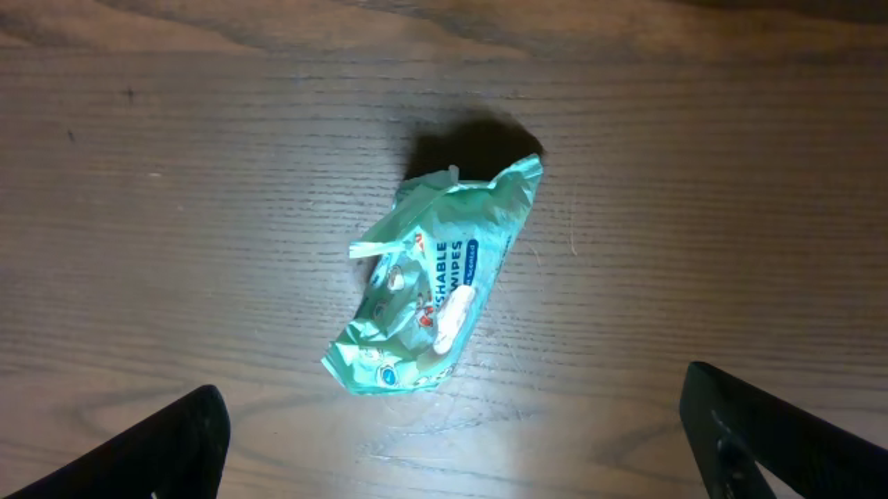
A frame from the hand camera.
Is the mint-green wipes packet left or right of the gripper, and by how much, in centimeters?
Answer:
left by 0.3 centimetres
